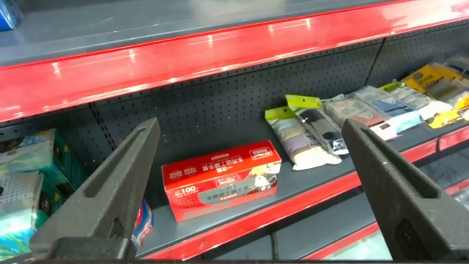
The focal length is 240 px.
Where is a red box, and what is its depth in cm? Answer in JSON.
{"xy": [215, 180], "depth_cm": 47.0}
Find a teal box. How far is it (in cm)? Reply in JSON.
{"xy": [31, 198], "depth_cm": 36.6}
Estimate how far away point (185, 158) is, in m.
0.69
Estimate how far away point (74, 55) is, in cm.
19.8
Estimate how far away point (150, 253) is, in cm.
48.5
